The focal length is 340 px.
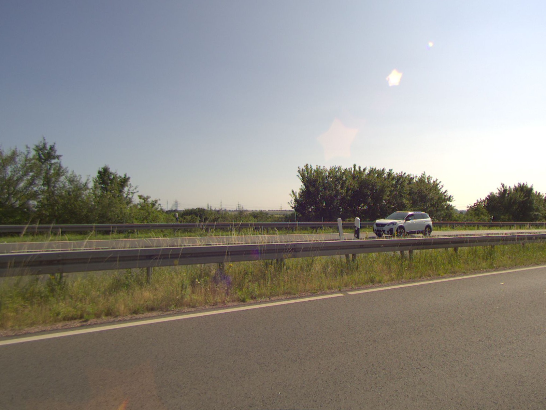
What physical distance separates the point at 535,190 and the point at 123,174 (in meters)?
53.3

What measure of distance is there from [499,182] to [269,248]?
4825 centimetres

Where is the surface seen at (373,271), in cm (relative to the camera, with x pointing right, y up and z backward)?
(224, -141, -733)

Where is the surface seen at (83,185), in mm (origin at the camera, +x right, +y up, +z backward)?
(-11324, 1111, -20765)

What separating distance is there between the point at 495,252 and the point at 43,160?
74.7 ft

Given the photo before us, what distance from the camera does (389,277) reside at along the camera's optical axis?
7443 mm

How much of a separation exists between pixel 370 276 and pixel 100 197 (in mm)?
18009

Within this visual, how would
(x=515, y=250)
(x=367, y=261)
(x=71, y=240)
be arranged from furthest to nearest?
(x=71, y=240)
(x=515, y=250)
(x=367, y=261)

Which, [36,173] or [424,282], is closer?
[424,282]

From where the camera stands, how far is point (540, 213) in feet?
151

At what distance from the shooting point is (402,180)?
111 ft

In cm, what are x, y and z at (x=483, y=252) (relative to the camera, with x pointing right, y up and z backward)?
(655, -142, -1008)

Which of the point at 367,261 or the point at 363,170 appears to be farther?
the point at 363,170

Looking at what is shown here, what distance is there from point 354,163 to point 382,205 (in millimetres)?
4708

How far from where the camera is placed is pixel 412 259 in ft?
27.4

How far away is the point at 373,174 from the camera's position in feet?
100.0

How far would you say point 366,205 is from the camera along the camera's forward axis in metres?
31.8

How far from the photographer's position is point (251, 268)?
667 centimetres

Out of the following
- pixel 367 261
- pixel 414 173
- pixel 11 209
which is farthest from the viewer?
pixel 414 173

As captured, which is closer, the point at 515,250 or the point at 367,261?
the point at 367,261

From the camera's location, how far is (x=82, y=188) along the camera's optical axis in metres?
20.9

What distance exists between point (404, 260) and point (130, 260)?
19.6 feet

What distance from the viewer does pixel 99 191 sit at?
68.5ft
